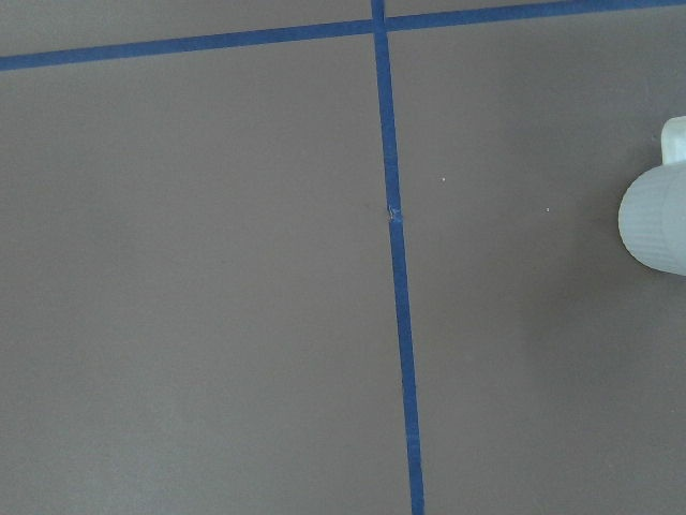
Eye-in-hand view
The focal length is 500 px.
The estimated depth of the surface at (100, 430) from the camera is 0.375 m.
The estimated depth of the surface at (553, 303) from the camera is 0.364 m.
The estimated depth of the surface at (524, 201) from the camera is 0.360 m.
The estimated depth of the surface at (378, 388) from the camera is 0.370 m.
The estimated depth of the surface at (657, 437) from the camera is 0.368 m.
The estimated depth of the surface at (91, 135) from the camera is 0.362 m.
